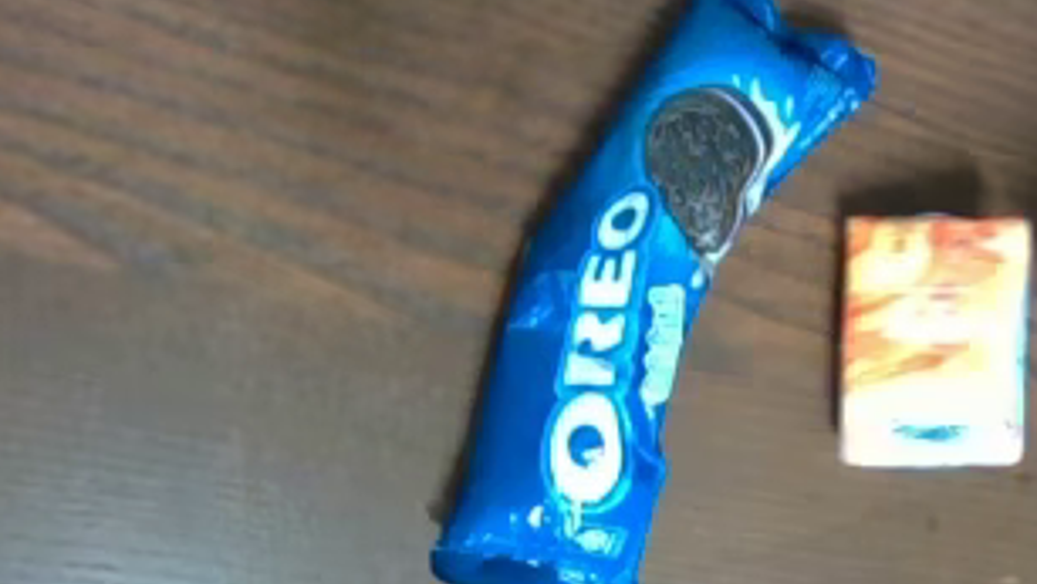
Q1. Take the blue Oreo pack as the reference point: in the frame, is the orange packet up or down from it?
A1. Down

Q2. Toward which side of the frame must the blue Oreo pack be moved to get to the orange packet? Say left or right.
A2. Right

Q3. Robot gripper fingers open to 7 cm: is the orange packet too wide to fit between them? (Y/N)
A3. N

